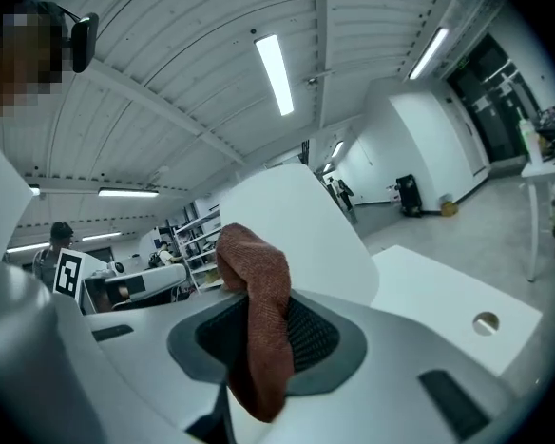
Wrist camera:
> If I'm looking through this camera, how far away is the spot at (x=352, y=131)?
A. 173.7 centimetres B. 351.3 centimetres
B. 351.3 centimetres
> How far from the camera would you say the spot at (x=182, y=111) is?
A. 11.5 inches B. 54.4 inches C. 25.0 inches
B. 54.4 inches
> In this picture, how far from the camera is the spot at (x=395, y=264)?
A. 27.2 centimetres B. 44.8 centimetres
B. 44.8 centimetres
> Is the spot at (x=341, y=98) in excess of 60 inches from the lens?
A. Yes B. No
A. Yes
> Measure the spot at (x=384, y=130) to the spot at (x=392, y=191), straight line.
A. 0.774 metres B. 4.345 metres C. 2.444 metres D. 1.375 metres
D. 1.375 metres
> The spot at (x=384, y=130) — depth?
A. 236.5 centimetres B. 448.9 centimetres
A. 236.5 centimetres
